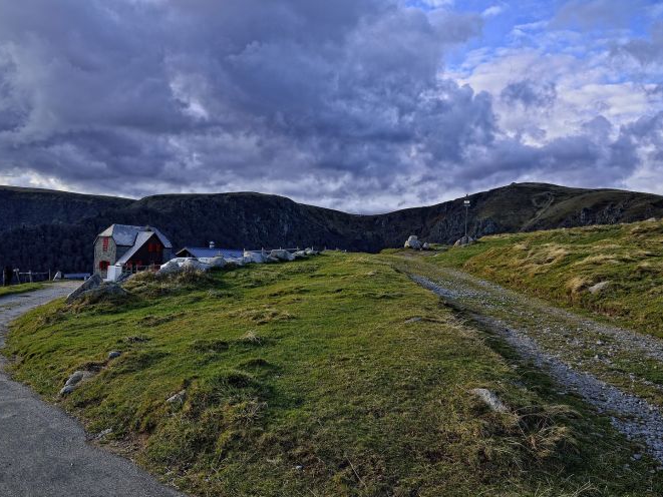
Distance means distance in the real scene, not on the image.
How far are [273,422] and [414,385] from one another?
3771mm

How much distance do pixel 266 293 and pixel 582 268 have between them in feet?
68.4

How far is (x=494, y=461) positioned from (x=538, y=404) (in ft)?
8.32

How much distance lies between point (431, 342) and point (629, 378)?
5.73 m

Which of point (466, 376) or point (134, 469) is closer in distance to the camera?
point (134, 469)

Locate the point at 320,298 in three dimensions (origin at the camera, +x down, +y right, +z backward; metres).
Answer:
(2.84, -0.64, -26.32)

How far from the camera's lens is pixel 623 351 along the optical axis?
1674 centimetres

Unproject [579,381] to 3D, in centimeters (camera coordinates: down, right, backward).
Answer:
(390, 725, -1378)

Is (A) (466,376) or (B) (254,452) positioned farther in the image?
(A) (466,376)

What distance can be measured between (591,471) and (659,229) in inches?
1732

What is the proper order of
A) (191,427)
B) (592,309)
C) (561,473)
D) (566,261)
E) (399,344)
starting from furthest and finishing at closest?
(566,261) > (592,309) > (399,344) > (191,427) > (561,473)

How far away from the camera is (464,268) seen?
162ft

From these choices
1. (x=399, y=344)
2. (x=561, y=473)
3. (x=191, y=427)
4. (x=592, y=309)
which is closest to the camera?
(x=561, y=473)

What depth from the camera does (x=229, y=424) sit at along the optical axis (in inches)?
418

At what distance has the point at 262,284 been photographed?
117 ft

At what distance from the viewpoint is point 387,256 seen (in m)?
64.4

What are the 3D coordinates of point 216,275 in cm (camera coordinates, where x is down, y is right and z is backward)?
(228, -984, -3900)

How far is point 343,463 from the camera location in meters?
9.04

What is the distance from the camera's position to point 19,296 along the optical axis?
55588 millimetres

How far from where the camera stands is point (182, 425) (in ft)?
35.9

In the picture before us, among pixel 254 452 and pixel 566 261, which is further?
pixel 566 261

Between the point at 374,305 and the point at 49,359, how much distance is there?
48.9ft

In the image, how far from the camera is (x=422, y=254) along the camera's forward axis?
74.5 m
